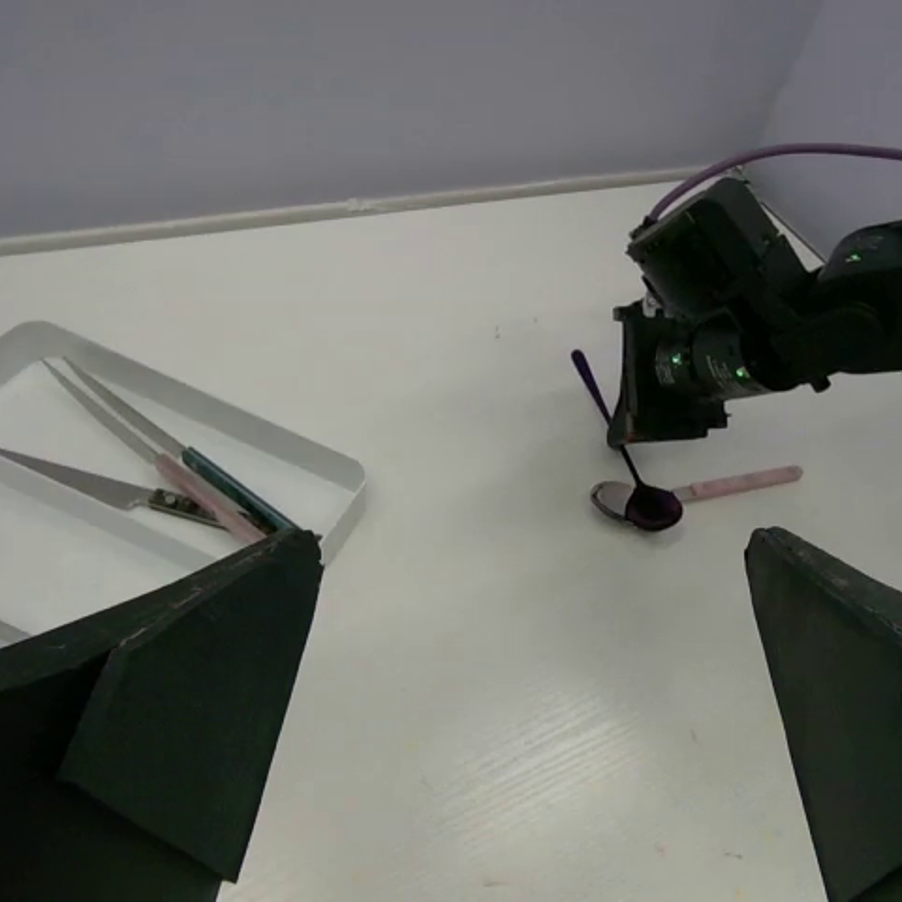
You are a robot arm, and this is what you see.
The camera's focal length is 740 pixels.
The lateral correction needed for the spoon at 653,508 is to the right.
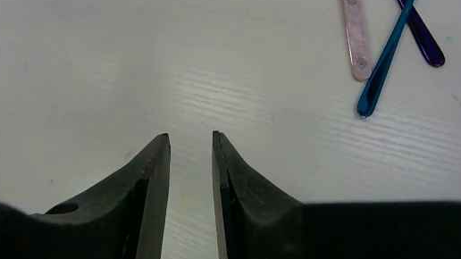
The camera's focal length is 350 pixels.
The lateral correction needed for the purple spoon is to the right.
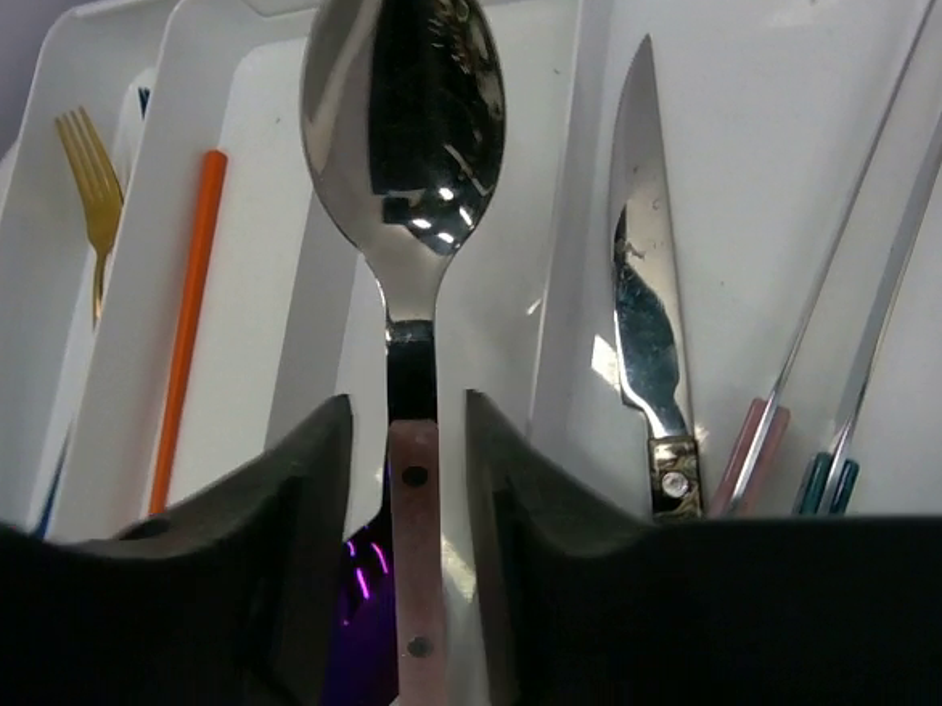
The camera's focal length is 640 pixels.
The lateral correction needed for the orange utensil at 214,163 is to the left.
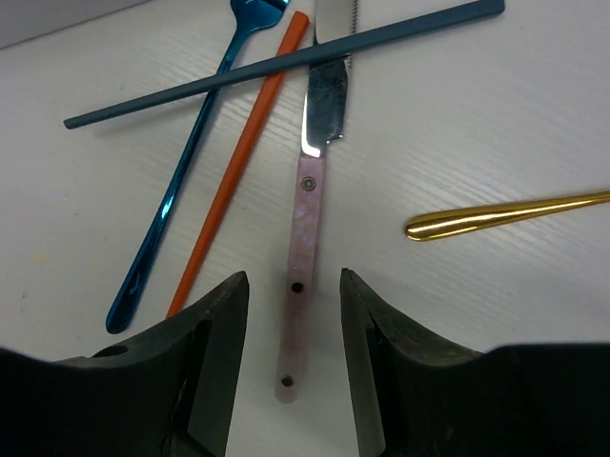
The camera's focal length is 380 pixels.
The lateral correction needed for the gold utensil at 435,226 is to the right.
